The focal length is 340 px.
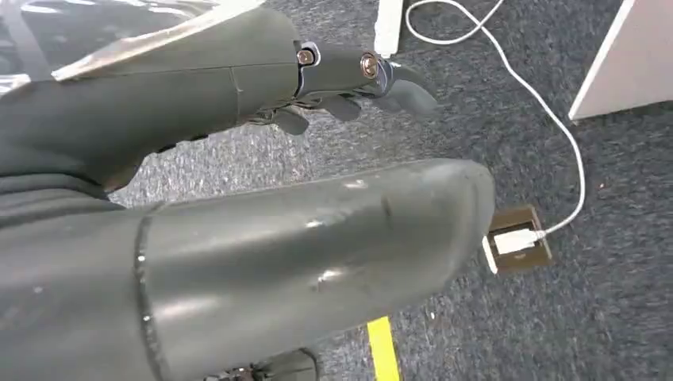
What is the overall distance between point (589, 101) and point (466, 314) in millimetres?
478

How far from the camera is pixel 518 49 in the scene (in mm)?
789

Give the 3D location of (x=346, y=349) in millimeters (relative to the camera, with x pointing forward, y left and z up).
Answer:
(690, -8, -320)

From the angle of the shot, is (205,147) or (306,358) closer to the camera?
(306,358)

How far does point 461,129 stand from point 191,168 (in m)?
0.648

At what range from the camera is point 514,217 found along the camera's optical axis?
27.44 inches

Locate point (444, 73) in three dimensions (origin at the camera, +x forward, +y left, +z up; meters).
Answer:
(0.799, -0.239, 0.281)

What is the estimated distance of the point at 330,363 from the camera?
2.256 feet

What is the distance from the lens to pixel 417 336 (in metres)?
0.672

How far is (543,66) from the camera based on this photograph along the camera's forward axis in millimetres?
771

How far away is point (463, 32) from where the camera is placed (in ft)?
2.683

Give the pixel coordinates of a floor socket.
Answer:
(518, 240)

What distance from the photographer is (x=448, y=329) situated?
26.27 inches

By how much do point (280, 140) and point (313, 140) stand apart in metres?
0.081

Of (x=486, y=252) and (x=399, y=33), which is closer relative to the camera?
(x=486, y=252)

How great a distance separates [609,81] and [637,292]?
39.8cm

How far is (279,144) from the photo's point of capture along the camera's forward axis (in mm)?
819
